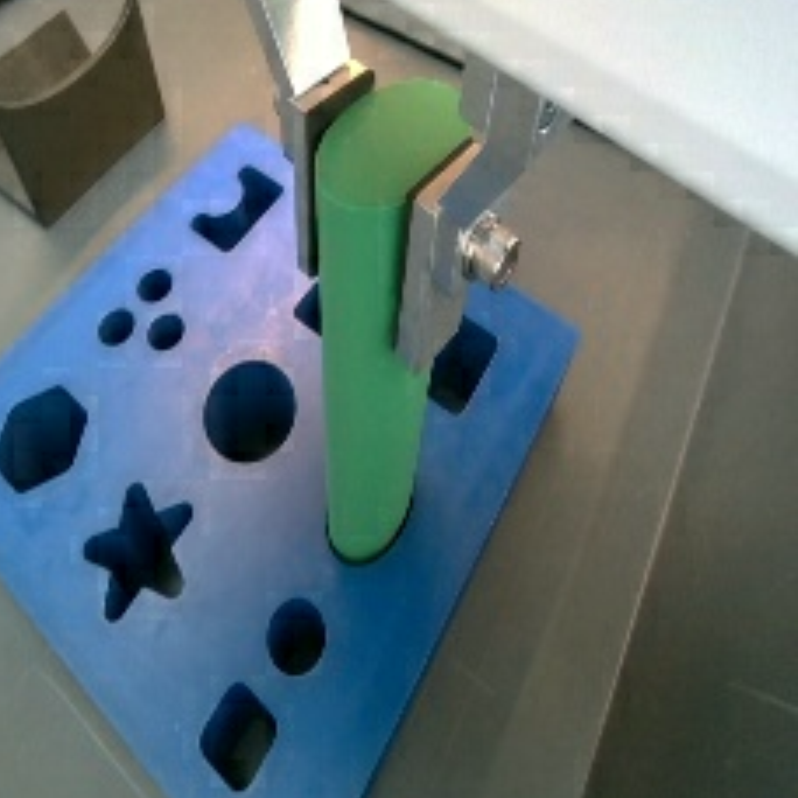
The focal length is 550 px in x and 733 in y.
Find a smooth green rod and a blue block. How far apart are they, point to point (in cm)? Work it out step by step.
Smooth green rod: pixel (369, 162), depth ~ 12.5 cm
Blue block: pixel (288, 750), depth ~ 19.4 cm
Gap across the image ~ 13.6 cm
Depth gap = 19.4 - 12.5 = 6.9 cm
Distance = sqrt(gap across the image**2 + depth gap**2) = sqrt(13.6**2 + 6.9**2) = 15.3 cm
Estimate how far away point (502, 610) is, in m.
0.26
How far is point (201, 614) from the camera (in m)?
0.22
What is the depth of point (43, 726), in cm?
24.5
